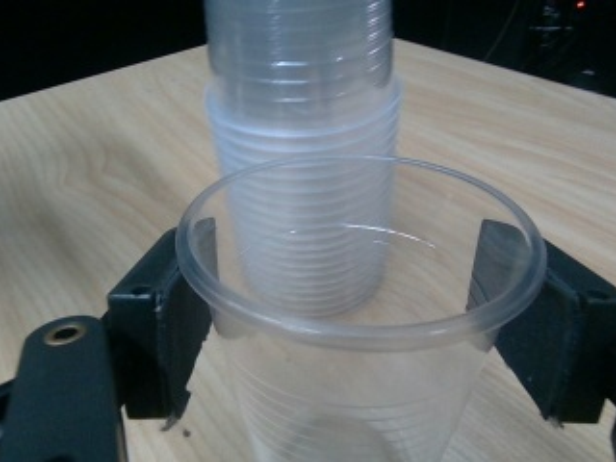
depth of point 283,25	11.3 centimetres
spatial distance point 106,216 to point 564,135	31.5 centimetres
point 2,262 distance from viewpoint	22.0 centimetres
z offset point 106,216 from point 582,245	3.3 centimetres
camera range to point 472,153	28.6 centimetres
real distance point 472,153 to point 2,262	29.1 centimetres
